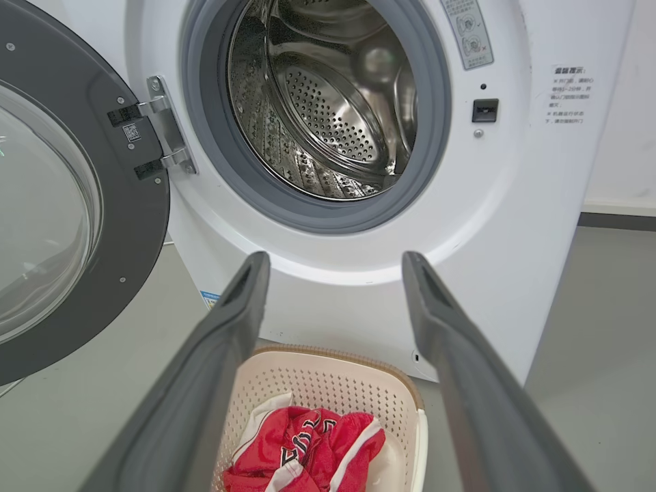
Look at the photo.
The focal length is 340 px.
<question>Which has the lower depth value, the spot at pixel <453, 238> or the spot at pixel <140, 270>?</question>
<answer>Should be the spot at pixel <453, 238>.</answer>
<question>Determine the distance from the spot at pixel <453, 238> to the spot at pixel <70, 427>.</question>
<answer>Looks like 81.3 centimeters.</answer>
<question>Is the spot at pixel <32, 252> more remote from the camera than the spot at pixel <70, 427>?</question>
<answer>No.</answer>
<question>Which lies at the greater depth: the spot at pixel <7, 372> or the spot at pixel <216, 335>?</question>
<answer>The spot at pixel <7, 372> is further.</answer>
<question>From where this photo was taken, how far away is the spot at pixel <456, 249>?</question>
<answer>Estimated at 40.6 centimeters.</answer>
